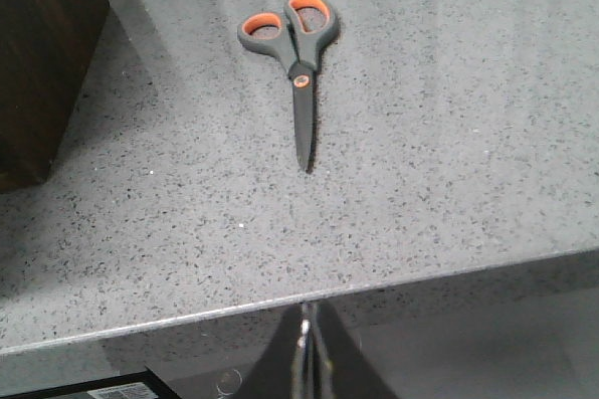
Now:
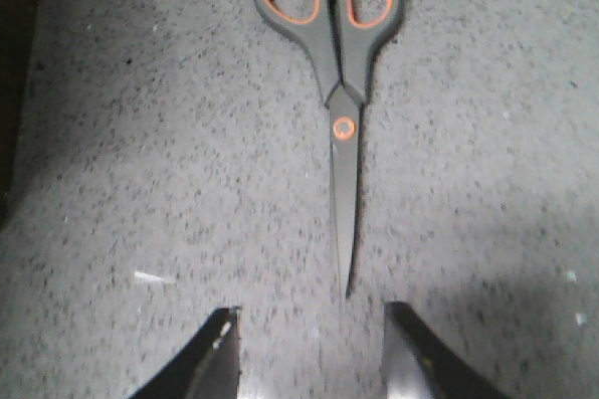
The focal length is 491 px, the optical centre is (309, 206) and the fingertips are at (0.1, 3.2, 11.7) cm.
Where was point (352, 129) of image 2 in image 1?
[307, 80]
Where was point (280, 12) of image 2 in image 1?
[256, 37]
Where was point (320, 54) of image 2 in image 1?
[283, 49]
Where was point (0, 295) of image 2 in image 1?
[37, 220]
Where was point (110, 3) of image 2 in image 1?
[139, 59]
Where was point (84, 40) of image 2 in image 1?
[119, 78]
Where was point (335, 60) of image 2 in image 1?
[293, 51]
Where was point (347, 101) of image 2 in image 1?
[303, 69]
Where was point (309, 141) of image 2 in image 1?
[278, 98]
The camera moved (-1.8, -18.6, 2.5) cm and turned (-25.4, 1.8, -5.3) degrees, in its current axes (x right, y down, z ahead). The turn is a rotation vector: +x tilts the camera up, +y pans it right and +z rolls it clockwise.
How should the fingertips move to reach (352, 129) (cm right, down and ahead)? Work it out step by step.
Same point in image 1: (307, 80)
Lens distortion: small
Without the rotation = (307, 80) rotated by (25.4, -1.8, 5.3) degrees = (315, -203)
Parallax in y = -203 - 129 = -332 px
Pixels from centre = -203 - 206 = -409 px
Depth = (focal length * move down - pixels from centre * move ahead) / parallax = (491 * (-18.6) - (-409) * 2.5) / (-332) = (-9132.6 - (-1022.5)) / (-332) = -8110.1 / (-332) = 24.4 cm
Right of the camera = (x - centre x) * depth / focal length = (352 - 309) * 24.4 / 491 = 2.1 cm
Down from the camera = (y - centre y) * depth / focal length = (129 - 206) * 24.4 / 491 = -3.8 cm
Offset = (right, down, depth) - fingertips = (2.1, -3.8, 24.4) - (0.1, 3.2, 11.7) = (2.0, -7.0, 12.7) cm
Would the fingertips close on that exact spot? no
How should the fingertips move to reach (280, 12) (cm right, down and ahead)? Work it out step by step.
Same point in image 1: (256, 37)
Lens distortion: small
Without the rotation = (256, 37) rotated by (25.4, -1.8, 5.3) degrees = (254, -283)
Parallax in y = -283 - 12 = -295 px
Pixels from centre = -283 - 206 = -489 px
Depth = (focal length * move down - pixels from centre * move ahead) / parallax = (491 * (-18.6) - (-489) * 2.5) / (-295) = (-9132.6 - (-1222.5)) / (-295) = -7910.1 / (-295) = 26.8 cm
Right of the camera = (x - centre x) * depth / focal length = (280 - 309) * 26.8 / 491 = -1.6 cm
Down from the camera = (y - centre y) * depth / focal length = (12 - 206) * 26.8 / 491 = -10.6 cm
Offset = (right, down, depth) - fingertips = (-1.6, -10.6, 26.8) - (0.1, 3.2, 11.7) = (-1.7, -13.8, 15.1) cm
Would the fingertips close on that exact spot? no
